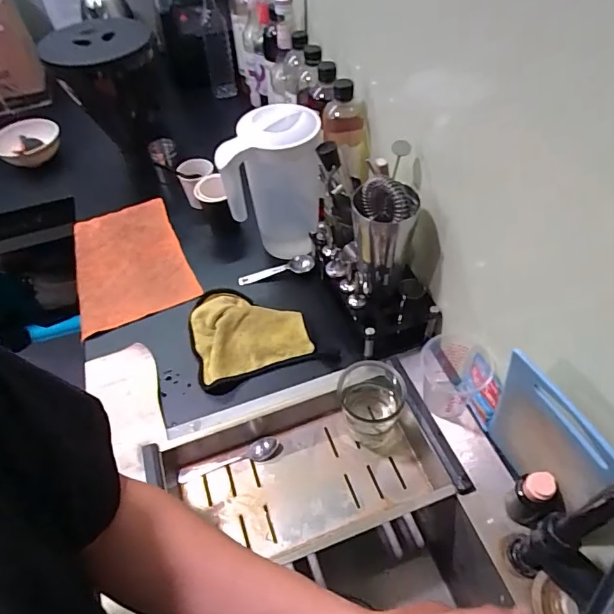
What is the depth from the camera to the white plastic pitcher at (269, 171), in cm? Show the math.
Opposite edges: (281, 103), (281, 260)
Physical size parallel to the image plane ≈ 25.6 cm
Size in pixels = 260 − 103 = 157 px
Focal length ≈ 460 px
Distance from the camera = focal length × physical size ÷ size in pixels = 460 × 25.6 ÷ 157 = 75.0 cm
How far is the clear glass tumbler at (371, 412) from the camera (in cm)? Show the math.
Opposite edges: (372, 360), (372, 450)
Physical size parallel to the image plane ≈ 12.6 cm
Size in pixels = 450 − 360 = 90 px
Distance from the camera = focal length × physical size ÷ size in pixels = 460 × 12.6 ÷ 90 = 64.4 cm
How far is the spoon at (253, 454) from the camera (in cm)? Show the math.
Opposite edges: (180, 483), (280, 443)
Physical size parallel to the image plane ≈ 15.2 cm
Size in pixels = √((280 − 180)² + (483 − 443)²) = 108 px
Distance from the camera = focal length × physical size ÷ size in pixels = 460 × 15.2 ÷ 108 = 64.7 cm
